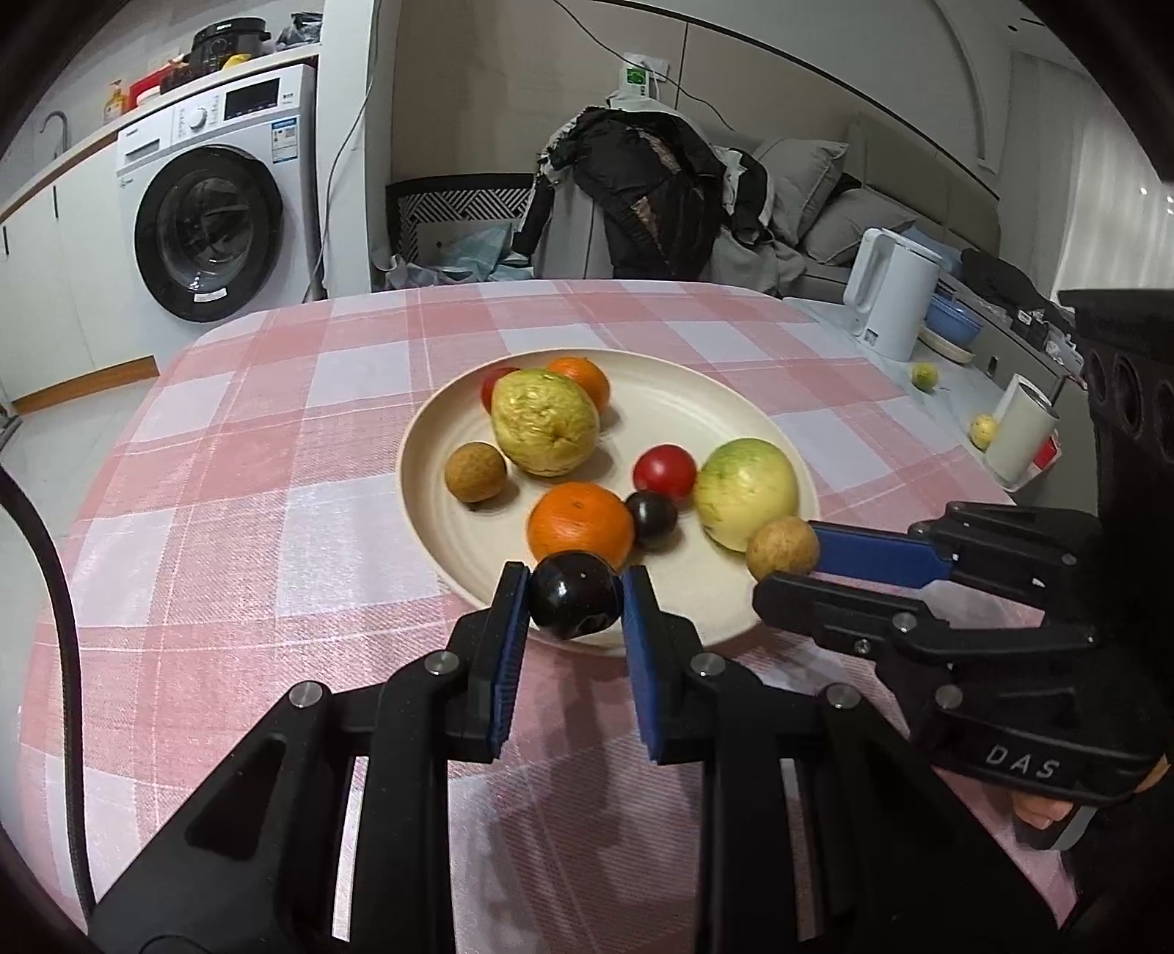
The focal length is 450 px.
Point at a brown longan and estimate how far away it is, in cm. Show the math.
Location: (475, 474)
Edges: (473, 441), (478, 505)
Span in pixels = sqrt((478 - 473)^2 + (505 - 441)^2) = 64 px
Physical span: about 2.7 cm
Depth = focal length * physical span / span in pixels = 450 * 2.7 / 64 = 19.0 cm
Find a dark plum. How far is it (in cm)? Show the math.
Location: (651, 518)
Edges: (646, 491), (660, 540)
Span in pixels = sqrt((660 - 646)^2 + (540 - 491)^2) = 51 px
Physical span: about 2.1 cm
Depth = focal length * physical span / span in pixels = 450 * 2.1 / 51 = 18.5 cm
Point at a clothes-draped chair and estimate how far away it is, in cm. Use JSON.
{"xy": [646, 199], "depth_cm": 77.8}
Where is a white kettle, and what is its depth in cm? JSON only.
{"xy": [892, 294], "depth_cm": 60.0}
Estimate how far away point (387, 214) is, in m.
1.244
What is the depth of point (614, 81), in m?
1.166
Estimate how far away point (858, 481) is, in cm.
24.8
